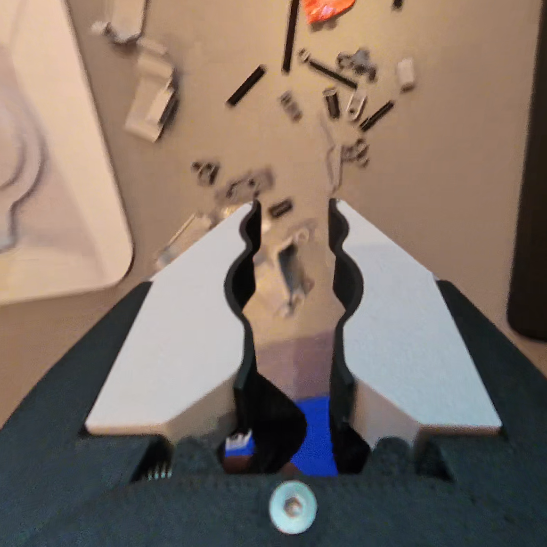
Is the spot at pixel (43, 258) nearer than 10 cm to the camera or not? no
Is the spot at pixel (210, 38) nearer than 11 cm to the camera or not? no
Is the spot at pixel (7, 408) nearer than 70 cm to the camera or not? yes
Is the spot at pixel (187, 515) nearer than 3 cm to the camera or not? no
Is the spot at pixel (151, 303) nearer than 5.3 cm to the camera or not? no
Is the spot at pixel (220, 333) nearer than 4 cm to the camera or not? no
